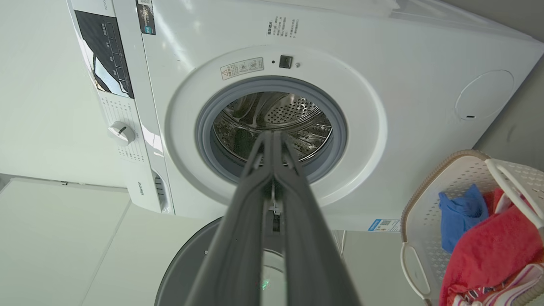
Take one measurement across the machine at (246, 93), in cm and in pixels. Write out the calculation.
Real size ≈ 81.0 cm
Opposite edges: (92, 82), (499, 113)
Size in the image = √((499 − 92)² + (113 − 82)²) = 408 px
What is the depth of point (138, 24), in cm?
38.3
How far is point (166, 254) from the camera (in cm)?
120.6
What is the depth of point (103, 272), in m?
1.09
